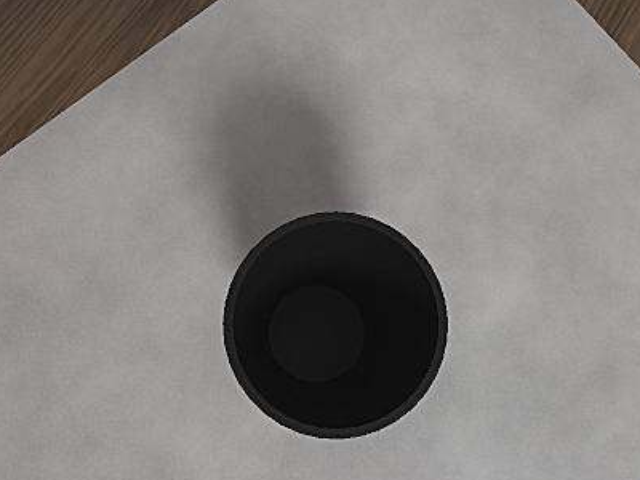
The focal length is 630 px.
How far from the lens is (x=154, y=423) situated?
273 mm

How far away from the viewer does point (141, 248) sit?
0.29m

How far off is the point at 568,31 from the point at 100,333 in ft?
0.90

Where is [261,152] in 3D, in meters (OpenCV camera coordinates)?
(-0.027, -0.041, 0.299)

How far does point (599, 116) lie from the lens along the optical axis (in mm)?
317

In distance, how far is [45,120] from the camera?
294 mm

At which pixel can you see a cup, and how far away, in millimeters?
(335, 325), 283 millimeters

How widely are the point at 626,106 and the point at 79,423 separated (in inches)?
11.91

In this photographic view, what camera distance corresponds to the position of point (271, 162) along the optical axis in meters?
0.30

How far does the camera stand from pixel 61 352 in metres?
0.28

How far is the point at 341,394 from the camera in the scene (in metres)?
0.24

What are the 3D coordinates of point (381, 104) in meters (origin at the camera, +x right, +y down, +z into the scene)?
(0.030, -0.066, 0.308)

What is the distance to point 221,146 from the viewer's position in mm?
298
